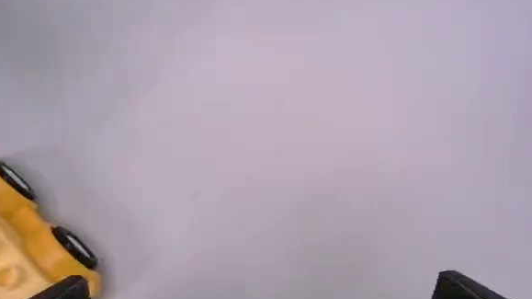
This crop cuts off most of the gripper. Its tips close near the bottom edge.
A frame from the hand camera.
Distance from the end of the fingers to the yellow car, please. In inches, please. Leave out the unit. 4.4
